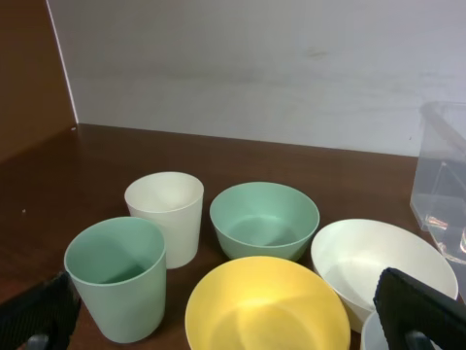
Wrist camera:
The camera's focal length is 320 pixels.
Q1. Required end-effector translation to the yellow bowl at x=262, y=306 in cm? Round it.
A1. I can touch the yellow bowl at x=262, y=306 with my fingertips by moving 3 centimeters to the right, 16 centimeters down and 13 centimeters forward.

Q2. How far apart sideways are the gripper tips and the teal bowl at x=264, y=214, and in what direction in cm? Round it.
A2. The lateral shift required before the jaws line up with the teal bowl at x=264, y=214 is 4 centimeters to the right.

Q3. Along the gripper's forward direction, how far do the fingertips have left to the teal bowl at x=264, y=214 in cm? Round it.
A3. The axial distance from the jaws to the teal bowl at x=264, y=214 is 28 centimeters.

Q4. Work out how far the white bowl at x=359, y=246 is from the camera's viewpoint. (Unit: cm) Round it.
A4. In camera coordinates, the white bowl at x=359, y=246 has a depth of 34 centimeters.

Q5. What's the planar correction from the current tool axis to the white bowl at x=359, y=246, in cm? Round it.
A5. The sideways and vertical offset from the gripper's axis to the white bowl at x=359, y=246 is 14 centimeters to the right and 15 centimeters down.

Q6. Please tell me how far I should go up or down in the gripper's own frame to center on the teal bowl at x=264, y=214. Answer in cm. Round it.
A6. The TCP, moving up or down in the tool frame to center on the teal bowl at x=264, y=214, needs to go 15 centimeters down.

